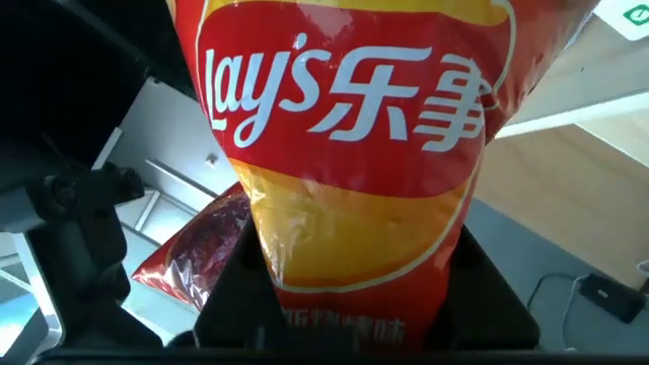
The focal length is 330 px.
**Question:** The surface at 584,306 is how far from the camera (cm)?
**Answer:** About 138.7 centimetres.

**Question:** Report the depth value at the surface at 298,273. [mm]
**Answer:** 67 millimetres or so.

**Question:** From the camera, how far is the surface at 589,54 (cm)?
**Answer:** About 36.7 centimetres.

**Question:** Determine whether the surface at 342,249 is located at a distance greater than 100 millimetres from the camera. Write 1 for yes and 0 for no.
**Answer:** 0

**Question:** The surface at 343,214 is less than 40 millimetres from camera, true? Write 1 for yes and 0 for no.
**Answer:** 0

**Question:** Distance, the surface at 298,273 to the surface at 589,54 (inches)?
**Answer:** Approximately 17.7 inches.

